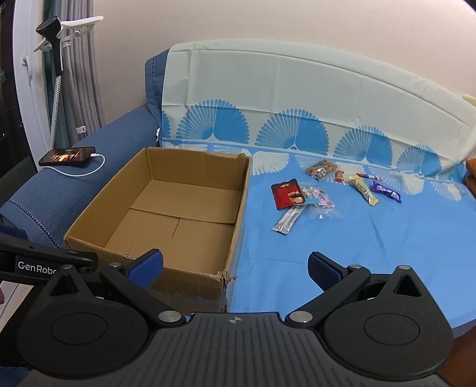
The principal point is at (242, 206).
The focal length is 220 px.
**Give three numbers, x, y, z, in inches: the position of the purple wrapper relative to the camera, with axes x right, y down, z forward.**
(18.2, -1.6, 25.0)

**Provide the 3D position vector of the red snack packet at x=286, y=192 in the camera's frame, axes x right, y down, z forward, in inches.**
(5.4, -0.7, 24.0)

**Using a camera-centered coordinate system with x right, y down, z forward, where is the phone, in inches?**
(-16.8, -4.2, 16.8)

